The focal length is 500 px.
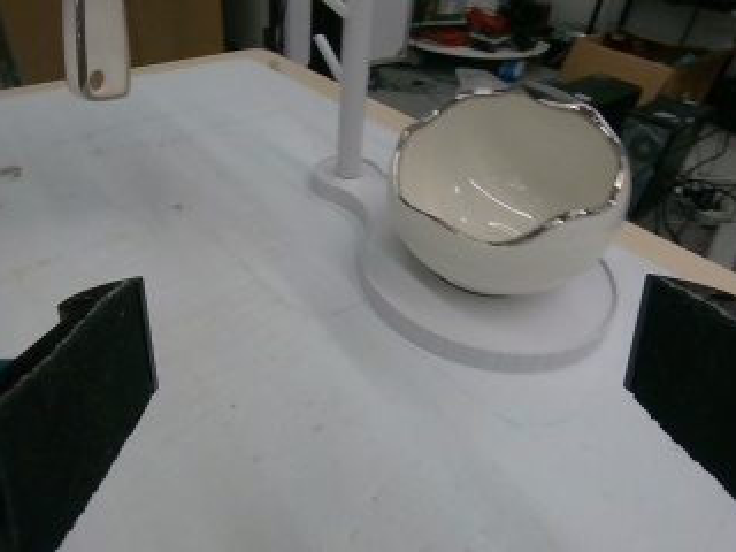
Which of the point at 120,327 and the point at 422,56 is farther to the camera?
the point at 422,56

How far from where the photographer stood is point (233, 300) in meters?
0.31

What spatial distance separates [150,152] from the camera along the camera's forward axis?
0.45 meters

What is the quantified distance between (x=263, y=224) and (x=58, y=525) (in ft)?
1.06

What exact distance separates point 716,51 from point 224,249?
102.16 inches

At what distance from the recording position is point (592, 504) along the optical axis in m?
0.23

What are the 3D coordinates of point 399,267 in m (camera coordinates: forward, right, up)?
(0.326, 0.019, 0.005)

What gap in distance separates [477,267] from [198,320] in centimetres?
16.2

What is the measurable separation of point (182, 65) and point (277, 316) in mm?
537

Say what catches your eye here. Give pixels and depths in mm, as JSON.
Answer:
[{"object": "bowl", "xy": [502, 189], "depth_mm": 344}]

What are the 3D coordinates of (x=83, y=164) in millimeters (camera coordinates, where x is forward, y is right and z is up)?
(419, -248, 98)

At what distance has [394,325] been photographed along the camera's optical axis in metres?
0.30

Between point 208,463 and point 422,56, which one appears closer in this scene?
point 208,463

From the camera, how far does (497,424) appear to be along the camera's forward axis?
256mm

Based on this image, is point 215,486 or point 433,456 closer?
point 215,486

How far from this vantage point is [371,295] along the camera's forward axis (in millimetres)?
313

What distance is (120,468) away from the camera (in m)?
0.22

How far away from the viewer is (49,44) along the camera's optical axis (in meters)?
1.69
